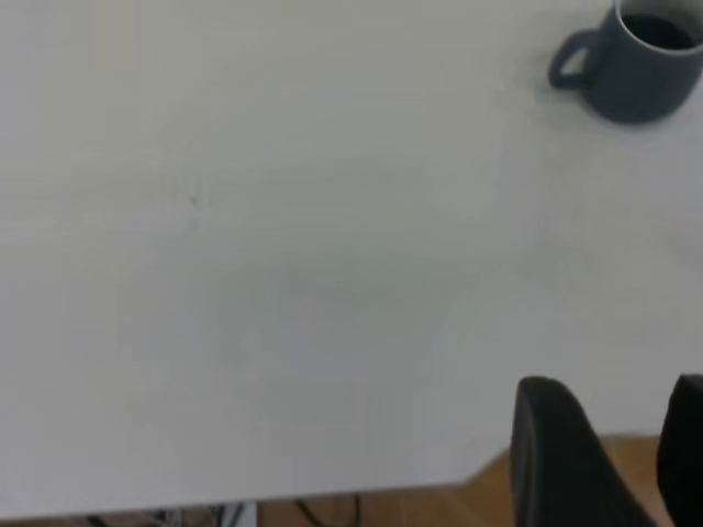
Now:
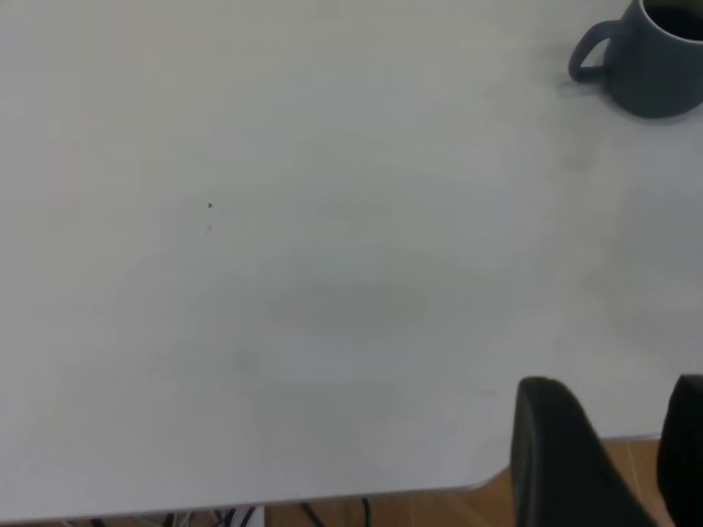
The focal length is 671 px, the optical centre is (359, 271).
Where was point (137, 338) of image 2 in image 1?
[130, 341]
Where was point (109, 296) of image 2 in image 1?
[101, 300]
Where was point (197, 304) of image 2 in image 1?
[188, 307]
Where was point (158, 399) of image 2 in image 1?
[151, 400]
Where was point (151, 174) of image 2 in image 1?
[141, 179]
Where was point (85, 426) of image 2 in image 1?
[79, 427]
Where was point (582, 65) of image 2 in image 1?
[561, 71]
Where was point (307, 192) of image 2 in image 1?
[295, 197]
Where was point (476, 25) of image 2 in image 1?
[459, 32]
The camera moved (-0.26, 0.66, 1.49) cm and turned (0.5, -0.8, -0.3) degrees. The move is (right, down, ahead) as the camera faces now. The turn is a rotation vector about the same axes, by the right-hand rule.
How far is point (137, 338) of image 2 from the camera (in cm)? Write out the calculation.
Same point in image 1: (130, 341)
Lens distortion: small
With the camera's turn undone = (130, 341) rotated by (-0.5, 0.8, 0.3) degrees = (140, 345)
Parallax in y = 345 - 338 = 7 px, too small to triangulate
Estimated depth ≈ 49.9 cm
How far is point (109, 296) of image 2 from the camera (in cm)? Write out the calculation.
Same point in image 1: (101, 300)
Lens distortion: small
With the camera's turn undone = (101, 300) rotated by (-0.5, 0.8, 0.3) degrees = (111, 304)
Parallax in y = 304 - 296 = 8 px, too small to triangulate
Estimated depth ≈ 51.3 cm
